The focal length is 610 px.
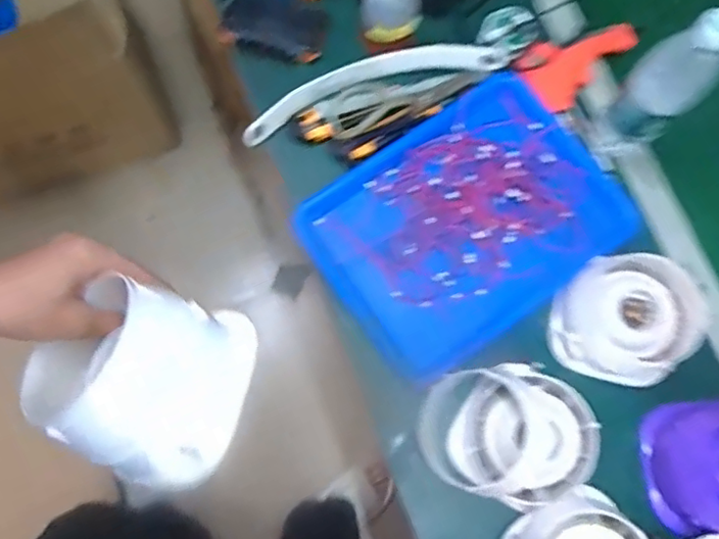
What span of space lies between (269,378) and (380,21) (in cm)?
86.0

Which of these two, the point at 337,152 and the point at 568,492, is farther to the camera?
the point at 337,152

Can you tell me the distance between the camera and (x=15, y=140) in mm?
1279

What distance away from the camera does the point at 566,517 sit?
0.572m

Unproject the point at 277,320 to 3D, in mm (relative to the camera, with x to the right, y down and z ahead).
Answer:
(-195, 120, 1461)

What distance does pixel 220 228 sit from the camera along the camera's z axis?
1.519 meters

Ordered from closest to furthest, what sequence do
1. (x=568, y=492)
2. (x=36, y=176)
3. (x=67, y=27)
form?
(x=568, y=492)
(x=67, y=27)
(x=36, y=176)

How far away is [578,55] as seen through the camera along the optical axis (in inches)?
29.79

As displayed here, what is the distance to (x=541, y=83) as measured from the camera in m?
0.737

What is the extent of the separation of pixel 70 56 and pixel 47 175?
461 mm

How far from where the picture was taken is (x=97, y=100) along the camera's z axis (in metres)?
1.275

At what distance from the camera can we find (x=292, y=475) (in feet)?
4.042

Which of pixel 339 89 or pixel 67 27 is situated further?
pixel 67 27

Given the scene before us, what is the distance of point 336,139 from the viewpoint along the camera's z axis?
28.99 inches

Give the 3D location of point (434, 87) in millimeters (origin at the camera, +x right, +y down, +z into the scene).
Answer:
(91, -221, 745)

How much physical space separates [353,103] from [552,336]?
353 millimetres

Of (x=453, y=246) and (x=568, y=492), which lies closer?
(x=568, y=492)

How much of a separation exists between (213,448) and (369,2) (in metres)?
0.520

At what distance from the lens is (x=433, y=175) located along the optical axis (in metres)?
0.727

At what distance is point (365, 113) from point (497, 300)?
270 millimetres

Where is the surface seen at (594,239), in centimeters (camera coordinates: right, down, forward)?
(27.3, -3.5, 71.2)

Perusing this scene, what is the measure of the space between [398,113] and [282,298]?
32.12 inches

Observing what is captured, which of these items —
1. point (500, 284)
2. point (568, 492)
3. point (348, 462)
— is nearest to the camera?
point (568, 492)
